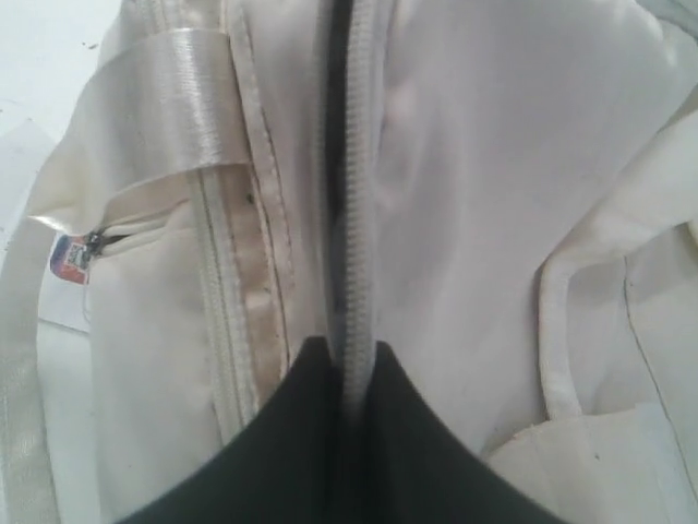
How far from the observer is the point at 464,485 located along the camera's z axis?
6.8cm

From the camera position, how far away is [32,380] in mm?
254

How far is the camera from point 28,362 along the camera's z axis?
0.837ft

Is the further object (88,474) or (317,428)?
(88,474)

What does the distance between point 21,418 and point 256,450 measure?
22.7 cm

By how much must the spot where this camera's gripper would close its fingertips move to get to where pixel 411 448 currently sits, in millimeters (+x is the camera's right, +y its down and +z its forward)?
(10, -2, -43)

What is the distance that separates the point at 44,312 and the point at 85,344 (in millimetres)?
24

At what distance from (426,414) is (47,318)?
0.774 ft

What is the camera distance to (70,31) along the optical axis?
29.8cm

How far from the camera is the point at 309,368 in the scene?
0.329 ft

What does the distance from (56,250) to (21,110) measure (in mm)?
77

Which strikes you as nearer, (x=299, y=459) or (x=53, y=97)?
(x=299, y=459)

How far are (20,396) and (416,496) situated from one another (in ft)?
0.812

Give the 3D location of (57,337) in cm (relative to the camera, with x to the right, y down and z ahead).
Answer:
(-14.0, 4.8, 26.3)

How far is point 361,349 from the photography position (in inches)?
3.93

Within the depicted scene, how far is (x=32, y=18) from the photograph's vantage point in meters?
0.294

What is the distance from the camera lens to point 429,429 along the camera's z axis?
0.082m

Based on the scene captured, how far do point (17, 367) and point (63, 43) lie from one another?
17.2 centimetres

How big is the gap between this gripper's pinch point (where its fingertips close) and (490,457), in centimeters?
13.8

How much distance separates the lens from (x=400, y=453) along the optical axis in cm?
7.7

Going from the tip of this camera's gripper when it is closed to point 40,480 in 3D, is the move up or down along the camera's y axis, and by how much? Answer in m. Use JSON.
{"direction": "down", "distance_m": 0.077}

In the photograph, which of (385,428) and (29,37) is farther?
(29,37)

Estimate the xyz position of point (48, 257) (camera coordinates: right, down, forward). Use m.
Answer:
(-0.146, 0.009, 0.264)

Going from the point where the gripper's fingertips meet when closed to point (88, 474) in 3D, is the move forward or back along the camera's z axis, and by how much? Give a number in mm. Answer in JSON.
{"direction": "forward", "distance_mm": 131}

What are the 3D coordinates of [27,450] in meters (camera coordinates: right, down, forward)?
(-0.145, 0.096, 0.246)
